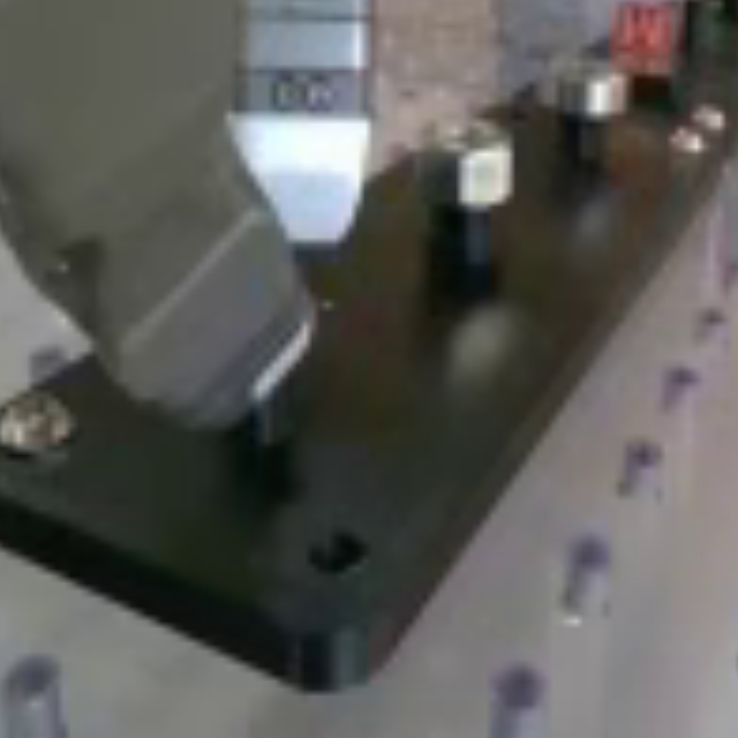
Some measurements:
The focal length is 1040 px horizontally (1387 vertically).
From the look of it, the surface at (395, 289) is 7.5 inches from the camera.
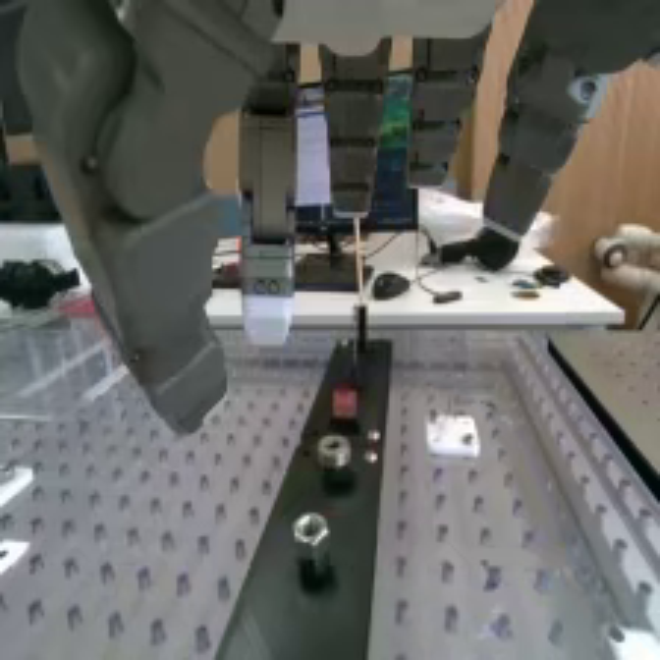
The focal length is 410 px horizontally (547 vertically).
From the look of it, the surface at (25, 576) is 9.3 inches from the camera.
